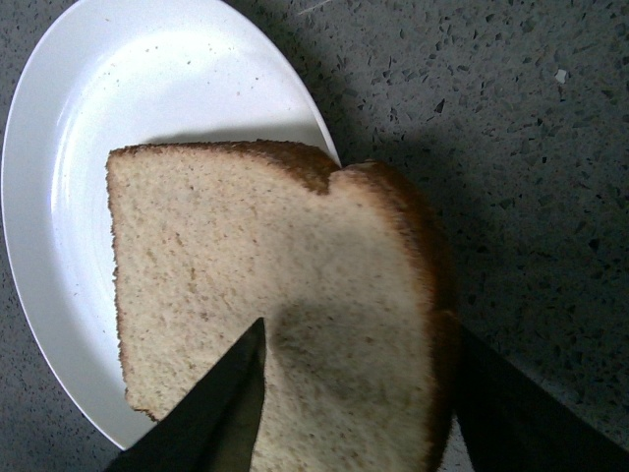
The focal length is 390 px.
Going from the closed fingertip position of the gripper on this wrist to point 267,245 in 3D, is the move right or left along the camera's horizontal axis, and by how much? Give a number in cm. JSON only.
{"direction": "left", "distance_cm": 2.0}

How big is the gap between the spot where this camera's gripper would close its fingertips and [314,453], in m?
0.034

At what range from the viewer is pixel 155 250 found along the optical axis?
13.9 cm

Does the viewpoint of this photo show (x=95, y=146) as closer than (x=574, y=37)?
No

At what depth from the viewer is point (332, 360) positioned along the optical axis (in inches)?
3.75

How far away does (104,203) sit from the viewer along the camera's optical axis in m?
0.176

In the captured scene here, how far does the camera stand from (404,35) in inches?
4.23

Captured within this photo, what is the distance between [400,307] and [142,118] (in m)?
0.131

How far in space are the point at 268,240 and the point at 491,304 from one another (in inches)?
2.49

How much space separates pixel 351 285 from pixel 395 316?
0.040 feet

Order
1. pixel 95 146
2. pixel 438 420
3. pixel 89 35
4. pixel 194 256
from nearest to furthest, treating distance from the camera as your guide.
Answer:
pixel 438 420 → pixel 194 256 → pixel 89 35 → pixel 95 146

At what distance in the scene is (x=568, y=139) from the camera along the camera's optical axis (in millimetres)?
93

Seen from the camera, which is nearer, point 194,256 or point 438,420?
point 438,420

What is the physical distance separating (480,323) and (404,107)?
6.4 centimetres

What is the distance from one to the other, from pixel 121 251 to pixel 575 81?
15.6 centimetres

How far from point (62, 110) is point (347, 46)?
0.445 ft

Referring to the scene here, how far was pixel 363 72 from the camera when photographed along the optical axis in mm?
114

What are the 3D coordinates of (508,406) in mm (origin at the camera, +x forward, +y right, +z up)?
(77, 38, -33)

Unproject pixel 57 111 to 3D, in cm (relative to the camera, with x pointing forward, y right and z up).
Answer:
(17.4, -11.5, 5.8)

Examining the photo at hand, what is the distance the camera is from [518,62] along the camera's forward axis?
0.096 metres

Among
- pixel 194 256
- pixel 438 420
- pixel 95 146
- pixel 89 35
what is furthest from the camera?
pixel 95 146

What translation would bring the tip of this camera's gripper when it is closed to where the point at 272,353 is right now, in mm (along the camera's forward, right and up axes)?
(7, -19, -8)

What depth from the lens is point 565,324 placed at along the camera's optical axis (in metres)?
0.099

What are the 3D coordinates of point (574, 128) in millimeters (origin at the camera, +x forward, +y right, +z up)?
(92, 62, 27)

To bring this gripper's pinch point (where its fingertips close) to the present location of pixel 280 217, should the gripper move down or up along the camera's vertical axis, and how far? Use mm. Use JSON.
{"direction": "up", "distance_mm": 28}

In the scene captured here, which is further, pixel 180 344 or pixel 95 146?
pixel 95 146

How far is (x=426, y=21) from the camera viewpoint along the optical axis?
10.4 cm
